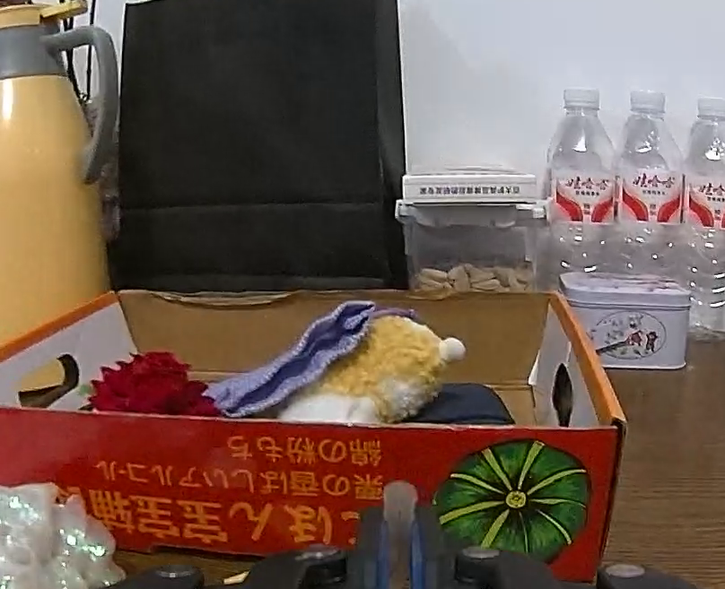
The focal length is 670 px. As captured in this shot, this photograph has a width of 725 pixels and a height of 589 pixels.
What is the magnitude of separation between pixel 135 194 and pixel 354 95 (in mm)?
225

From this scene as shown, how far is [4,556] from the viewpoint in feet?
0.62

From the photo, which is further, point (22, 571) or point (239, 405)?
point (239, 405)

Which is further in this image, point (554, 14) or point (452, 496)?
point (554, 14)

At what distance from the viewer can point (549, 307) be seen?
0.44 metres

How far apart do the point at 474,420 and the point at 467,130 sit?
367 millimetres

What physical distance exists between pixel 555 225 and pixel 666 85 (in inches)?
7.20

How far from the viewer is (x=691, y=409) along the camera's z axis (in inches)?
15.99

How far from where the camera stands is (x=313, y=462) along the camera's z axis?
0.787ft

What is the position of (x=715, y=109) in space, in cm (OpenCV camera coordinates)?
(31.5, -17.5, 52.9)

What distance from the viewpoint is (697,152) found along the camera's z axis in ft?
1.80

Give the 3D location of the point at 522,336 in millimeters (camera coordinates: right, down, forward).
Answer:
(109, 28, 445)

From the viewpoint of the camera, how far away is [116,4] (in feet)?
2.18

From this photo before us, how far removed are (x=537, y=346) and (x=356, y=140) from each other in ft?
0.72

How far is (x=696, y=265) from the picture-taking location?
55.0 cm

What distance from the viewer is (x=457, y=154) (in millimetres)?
627

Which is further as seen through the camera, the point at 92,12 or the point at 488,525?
the point at 92,12

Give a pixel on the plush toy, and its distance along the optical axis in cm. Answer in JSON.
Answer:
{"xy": [387, 372], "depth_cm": 32.1}

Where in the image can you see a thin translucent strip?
(397, 506)
